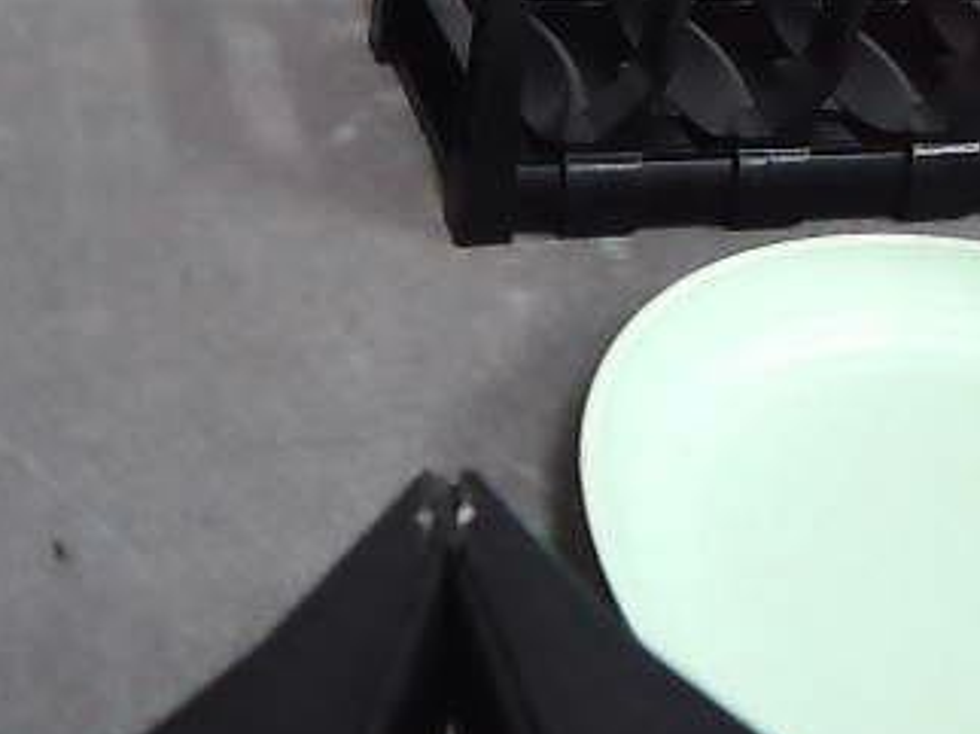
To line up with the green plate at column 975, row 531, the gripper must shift right.
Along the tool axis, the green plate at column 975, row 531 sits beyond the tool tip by 5.5in.
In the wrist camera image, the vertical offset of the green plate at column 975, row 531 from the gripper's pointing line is 3.5in down.
